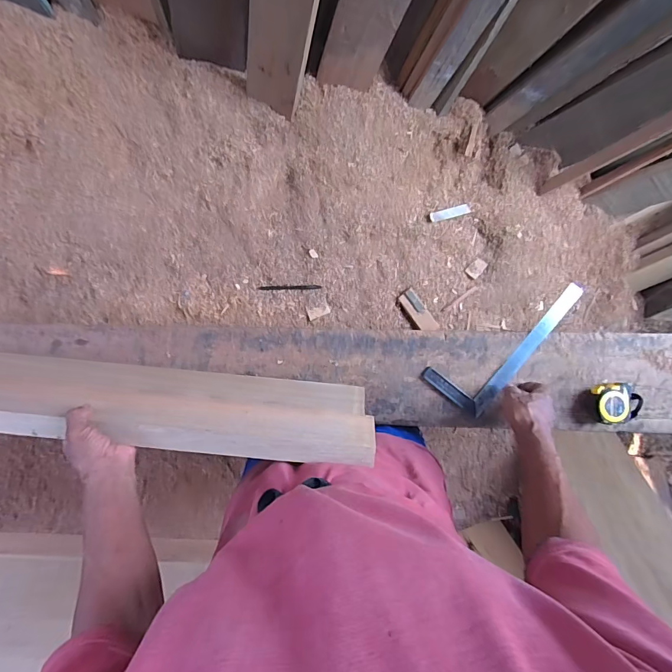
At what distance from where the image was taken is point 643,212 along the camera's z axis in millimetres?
969

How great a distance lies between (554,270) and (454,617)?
1.019m

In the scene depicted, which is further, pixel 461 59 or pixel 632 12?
pixel 461 59

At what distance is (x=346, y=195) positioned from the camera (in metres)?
0.819

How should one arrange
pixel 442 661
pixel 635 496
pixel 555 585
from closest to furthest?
pixel 442 661
pixel 555 585
pixel 635 496

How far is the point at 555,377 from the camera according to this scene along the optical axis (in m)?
0.708

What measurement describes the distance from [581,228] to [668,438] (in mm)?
770

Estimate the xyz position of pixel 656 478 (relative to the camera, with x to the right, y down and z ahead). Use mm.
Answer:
(1022, 452, 1227)

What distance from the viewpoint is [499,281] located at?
95.0 cm

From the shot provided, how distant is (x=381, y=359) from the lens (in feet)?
2.365

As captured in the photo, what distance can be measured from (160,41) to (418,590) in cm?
99.2

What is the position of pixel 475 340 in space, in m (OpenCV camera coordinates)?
(0.259, 0.008, 0.714)

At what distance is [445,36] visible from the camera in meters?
0.685

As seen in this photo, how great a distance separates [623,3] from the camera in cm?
59.1

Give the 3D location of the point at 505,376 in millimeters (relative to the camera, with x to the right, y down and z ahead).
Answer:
(313, 75, 711)

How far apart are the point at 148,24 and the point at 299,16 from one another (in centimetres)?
35.4

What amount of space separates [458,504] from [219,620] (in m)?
1.247

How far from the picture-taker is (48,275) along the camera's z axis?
2.877ft

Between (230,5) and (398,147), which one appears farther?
(398,147)

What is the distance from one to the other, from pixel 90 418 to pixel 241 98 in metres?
0.672

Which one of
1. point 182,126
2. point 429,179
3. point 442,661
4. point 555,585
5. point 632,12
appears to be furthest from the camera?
point 429,179

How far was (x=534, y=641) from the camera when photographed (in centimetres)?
21.4

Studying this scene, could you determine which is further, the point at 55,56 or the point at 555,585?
the point at 55,56
